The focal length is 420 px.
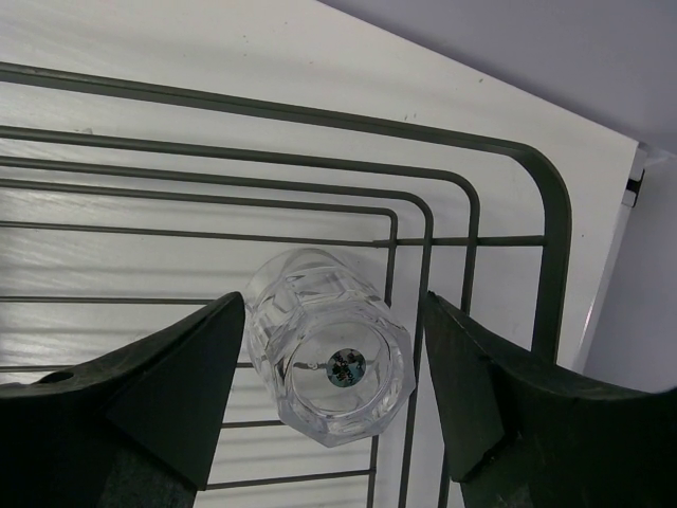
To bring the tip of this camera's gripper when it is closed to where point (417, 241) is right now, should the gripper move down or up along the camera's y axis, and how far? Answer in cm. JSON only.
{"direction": "up", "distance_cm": 2.4}

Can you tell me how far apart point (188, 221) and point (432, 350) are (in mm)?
133

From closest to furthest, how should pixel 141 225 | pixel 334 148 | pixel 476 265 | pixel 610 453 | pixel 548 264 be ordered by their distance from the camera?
pixel 610 453
pixel 548 264
pixel 141 225
pixel 334 148
pixel 476 265

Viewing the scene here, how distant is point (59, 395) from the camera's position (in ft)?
0.19

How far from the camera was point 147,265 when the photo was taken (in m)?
0.20

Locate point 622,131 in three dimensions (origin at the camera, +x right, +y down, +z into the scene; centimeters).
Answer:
(17.9, -7.8, 26.7)

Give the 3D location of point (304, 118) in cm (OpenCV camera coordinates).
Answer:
(-1.1, -3.4, 10.6)

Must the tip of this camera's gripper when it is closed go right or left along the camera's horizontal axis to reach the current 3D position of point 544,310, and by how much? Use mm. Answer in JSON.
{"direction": "right", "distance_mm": 67}

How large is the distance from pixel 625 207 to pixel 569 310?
0.08 meters

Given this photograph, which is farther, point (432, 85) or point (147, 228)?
point (432, 85)

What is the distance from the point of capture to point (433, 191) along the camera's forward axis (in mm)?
233

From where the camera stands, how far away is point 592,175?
0.26 meters

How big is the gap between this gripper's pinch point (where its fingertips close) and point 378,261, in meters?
0.08

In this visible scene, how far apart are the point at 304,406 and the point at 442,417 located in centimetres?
4.5

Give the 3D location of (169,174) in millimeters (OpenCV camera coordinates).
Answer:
(-83, -37, 194)

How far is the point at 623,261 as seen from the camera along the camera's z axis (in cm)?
28.6

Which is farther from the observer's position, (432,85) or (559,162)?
(559,162)

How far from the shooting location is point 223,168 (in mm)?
203

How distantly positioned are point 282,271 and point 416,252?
0.261ft

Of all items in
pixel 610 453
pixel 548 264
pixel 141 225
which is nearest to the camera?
pixel 610 453

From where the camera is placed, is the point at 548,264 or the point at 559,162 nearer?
the point at 548,264

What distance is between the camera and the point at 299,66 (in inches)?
8.25

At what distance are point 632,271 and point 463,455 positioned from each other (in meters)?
0.26

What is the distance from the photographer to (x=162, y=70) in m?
0.19

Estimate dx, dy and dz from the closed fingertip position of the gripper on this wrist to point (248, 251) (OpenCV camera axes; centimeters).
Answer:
(-4.5, -1.9, 6.1)

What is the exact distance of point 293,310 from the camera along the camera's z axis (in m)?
0.14

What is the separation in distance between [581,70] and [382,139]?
0.11m
